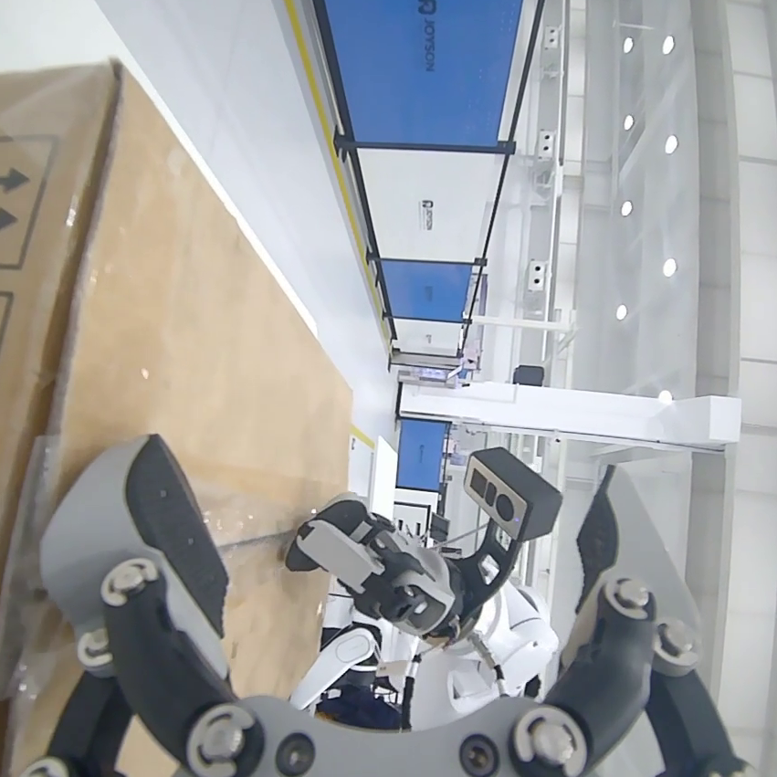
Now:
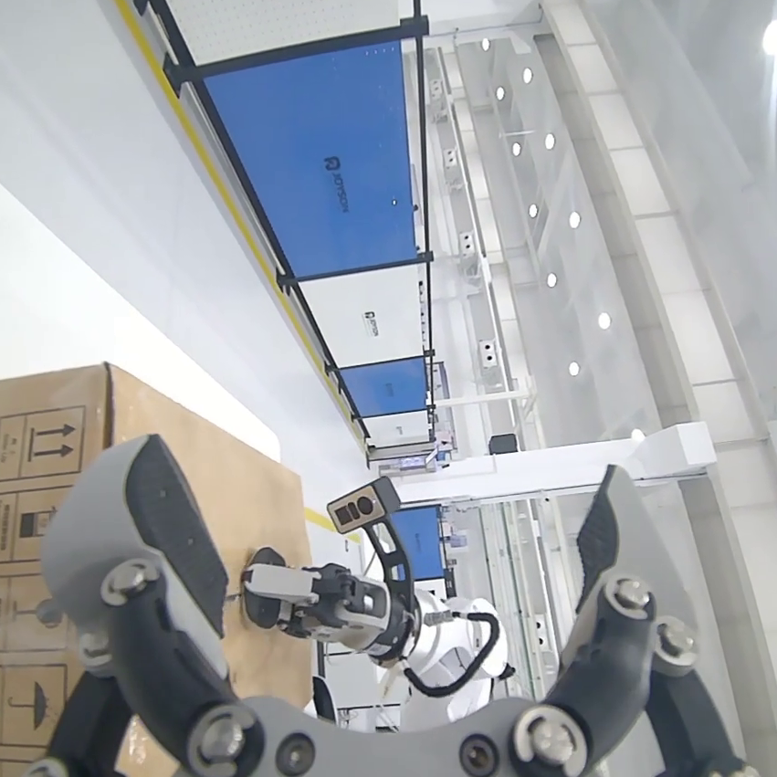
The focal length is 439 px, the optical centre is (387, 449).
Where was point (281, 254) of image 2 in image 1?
[344, 109]
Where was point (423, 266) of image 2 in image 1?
[500, 158]
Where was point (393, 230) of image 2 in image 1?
[473, 108]
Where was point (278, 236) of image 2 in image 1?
[343, 84]
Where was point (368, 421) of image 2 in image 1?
[399, 322]
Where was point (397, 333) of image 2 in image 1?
[451, 232]
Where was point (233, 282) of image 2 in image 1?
[284, 131]
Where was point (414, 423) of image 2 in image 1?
[445, 334]
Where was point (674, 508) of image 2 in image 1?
[679, 476]
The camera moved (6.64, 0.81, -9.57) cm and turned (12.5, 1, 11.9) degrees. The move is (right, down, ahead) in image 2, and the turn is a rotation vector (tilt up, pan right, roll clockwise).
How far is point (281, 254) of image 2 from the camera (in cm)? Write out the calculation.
Match in image 1: (344, 109)
Lens distortion: too large to triangulate
Depth ≈ 292.4 cm
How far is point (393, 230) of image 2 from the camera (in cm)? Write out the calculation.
Match in image 1: (473, 108)
Lens distortion: too large to triangulate
Depth ≈ 287.2 cm
